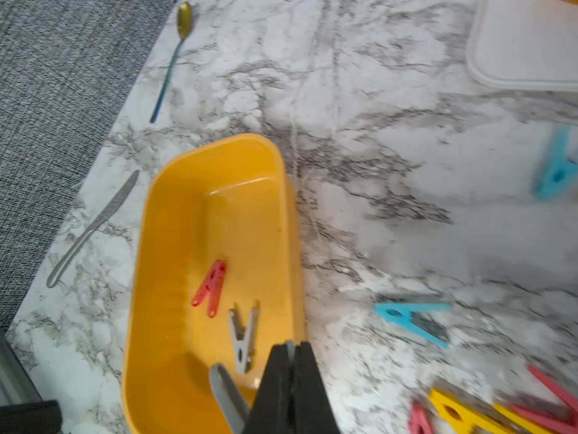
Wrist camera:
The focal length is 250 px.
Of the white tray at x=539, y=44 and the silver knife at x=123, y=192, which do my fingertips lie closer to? the white tray
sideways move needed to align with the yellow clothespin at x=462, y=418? 117 millimeters to the right
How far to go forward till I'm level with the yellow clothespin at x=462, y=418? 35 millimeters
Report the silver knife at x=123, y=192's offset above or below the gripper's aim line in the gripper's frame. 55 millimeters down
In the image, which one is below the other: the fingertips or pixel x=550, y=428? pixel x=550, y=428
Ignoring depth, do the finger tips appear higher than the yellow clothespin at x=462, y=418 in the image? yes
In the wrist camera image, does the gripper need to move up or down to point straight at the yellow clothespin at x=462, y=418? down
